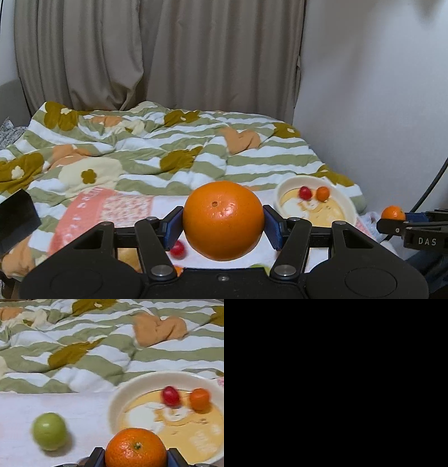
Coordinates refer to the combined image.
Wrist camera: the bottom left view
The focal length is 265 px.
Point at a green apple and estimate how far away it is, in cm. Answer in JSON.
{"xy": [49, 431], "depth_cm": 35.3}
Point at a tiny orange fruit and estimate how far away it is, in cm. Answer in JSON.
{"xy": [200, 399], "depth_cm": 40.5}
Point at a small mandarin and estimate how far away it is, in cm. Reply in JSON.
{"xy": [136, 462], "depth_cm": 12.5}
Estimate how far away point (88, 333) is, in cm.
101.2
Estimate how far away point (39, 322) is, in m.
1.14
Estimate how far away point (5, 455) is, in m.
0.37
